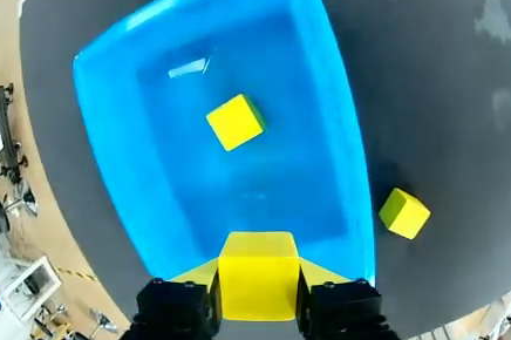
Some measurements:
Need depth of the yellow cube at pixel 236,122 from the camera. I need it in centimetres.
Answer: Approximately 16.8 cm.
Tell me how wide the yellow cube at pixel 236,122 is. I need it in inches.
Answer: Approximately 1.3 in.
